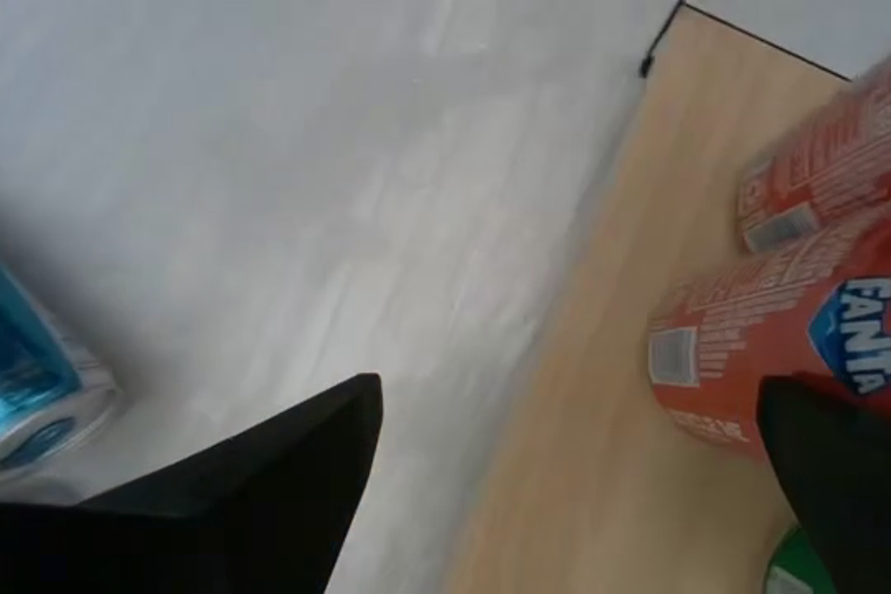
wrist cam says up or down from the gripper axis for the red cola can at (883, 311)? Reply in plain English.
That's a move up.

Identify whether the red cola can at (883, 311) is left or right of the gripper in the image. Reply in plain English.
right

